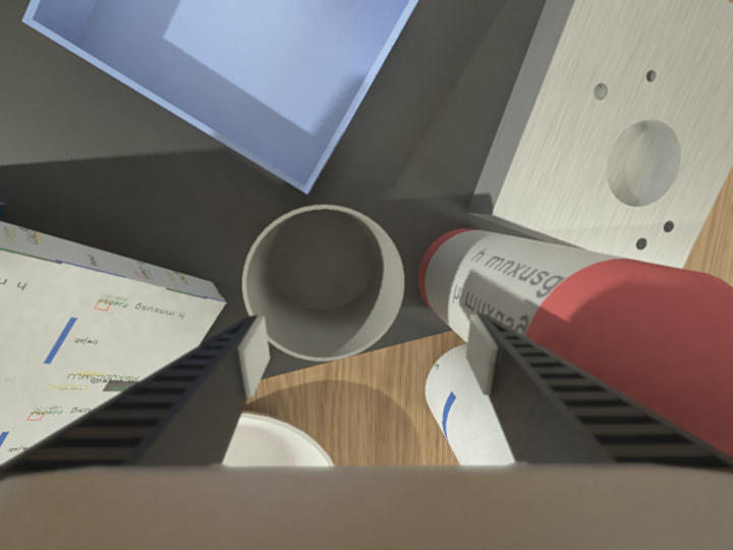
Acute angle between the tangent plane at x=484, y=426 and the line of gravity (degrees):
0
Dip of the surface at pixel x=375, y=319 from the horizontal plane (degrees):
89
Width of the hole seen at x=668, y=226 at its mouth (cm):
0.7
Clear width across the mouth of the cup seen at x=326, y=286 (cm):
6.7
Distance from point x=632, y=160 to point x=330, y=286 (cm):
20.2
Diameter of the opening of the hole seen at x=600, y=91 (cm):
0.9
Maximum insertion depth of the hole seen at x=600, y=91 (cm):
0.4
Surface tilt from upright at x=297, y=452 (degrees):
57
